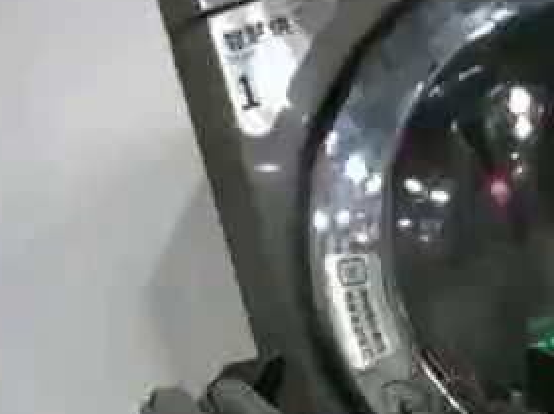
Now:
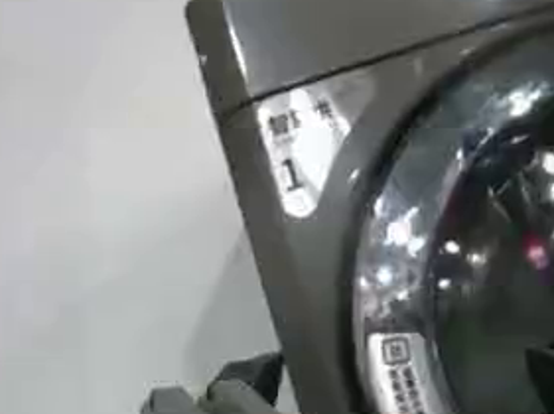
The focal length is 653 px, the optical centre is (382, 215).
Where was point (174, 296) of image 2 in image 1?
[131, 237]
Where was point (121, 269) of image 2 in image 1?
[75, 208]
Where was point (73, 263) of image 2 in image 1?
[25, 201]
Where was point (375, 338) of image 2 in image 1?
[331, 258]
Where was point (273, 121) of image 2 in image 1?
[228, 36]
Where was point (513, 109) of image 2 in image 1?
[477, 28]
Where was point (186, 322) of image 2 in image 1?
[143, 263]
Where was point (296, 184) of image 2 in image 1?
[253, 102]
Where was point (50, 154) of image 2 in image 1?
out of view
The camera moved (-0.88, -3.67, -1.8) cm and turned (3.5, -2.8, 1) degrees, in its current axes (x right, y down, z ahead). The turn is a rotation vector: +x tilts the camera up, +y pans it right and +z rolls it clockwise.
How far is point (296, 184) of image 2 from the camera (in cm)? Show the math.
Same point in image 1: (253, 102)
Lens distortion: small
Corrected for the turn = (253, 102) rotated by (-3.5, 2.8, -1) degrees = (285, 145)
Disparity in y = 145 - 184 = -39 px
Pixels from centre = 145 - 215 = -70 px
Depth = (focal length * move down - pixels from centre * move ahead) / disparity = (653 * (-3.67) - (-70) * (-1.8)) / (-39) = (-2396.51 - 126) / (-39) = -2522.51 / (-39) = 64.7 cm
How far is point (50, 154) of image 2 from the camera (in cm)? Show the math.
Same point in image 1: out of view, so can't triangulate
Depth ≈ 138.8 cm
